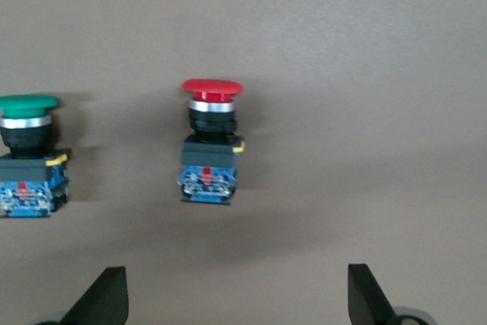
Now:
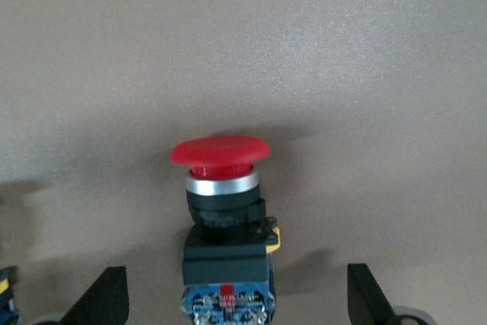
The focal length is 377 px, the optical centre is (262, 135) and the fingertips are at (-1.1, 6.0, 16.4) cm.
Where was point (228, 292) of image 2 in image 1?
[207, 172]
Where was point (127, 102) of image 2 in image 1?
[156, 49]
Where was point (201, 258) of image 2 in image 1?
[193, 150]
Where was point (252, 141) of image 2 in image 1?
[235, 83]
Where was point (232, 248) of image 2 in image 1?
[213, 146]
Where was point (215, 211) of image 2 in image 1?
[205, 121]
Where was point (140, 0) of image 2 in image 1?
out of view
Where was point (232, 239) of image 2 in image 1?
[213, 140]
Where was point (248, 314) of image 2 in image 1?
[218, 188]
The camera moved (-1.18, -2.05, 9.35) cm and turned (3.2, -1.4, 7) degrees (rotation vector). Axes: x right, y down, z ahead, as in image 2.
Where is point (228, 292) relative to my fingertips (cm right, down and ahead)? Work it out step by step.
Match in image 1: (207, 172)
Lens distortion: small
With the camera's turn undone = (207, 172) rotated by (-3.2, 1.4, -7) degrees = (222, 199)
Shift in y = 199 - 292 = -93 px
Pixels from centre = 199 - 135 = 64 px
Depth = (focal length * move down - pixels from centre * move ahead) / shift = (377 * (-2.05) - 64 * 9.35) / (-93) = (-772.85 - 598.4) / (-93) = -1371.25 / (-93) = 14.7 cm
Right of the camera = (x - centre x) * depth / focal length = (228 - 262) * 14.7 / 377 = -1.3 cm
Down from the camera = (y - centre y) * depth / focal length = (292 - 135) * 14.7 / 377 = 6.1 cm
From the fingertips = (right, down, depth) - fingertips = (-1.3, 6.1, 14.7) - (-1.1, 6.0, 16.4) = (-0.2, 0.1, -1.7) cm
Between the fingers? yes
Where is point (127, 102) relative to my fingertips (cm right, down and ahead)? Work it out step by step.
Match in image 1: (156, 49)
Lens distortion: small
With the camera's turn undone = (156, 49) rotated by (-3.2, 1.4, -7) degrees = (159, 84)
Shift in x = 159 - 127 = 32 px
Pixels from centre = 159 - 262 = -103 px
Depth = (focal length * move right - pixels from centre * move ahead) / shift = (377 * (-1.18) - (-103) * 9.35) / 32 = (-444.86 - (-963.05)) / 32 = 518.19 / 32 = 16.2 cm
Right of the camera = (x - centre x) * depth / focal length = (127 - 262) * 16.2 / 377 = -5.8 cm
Down from the camera = (y - centre y) * depth / focal length = (102 - 135) * 16.2 / 377 = -1.4 cm
From the fingertips = (right, down, depth) - fingertips = (-5.8, -1.4, 16.2) - (-1.1, 6.0, 16.4) = (-4.7, -7.4, -0.2) cm
Between the fingers? no
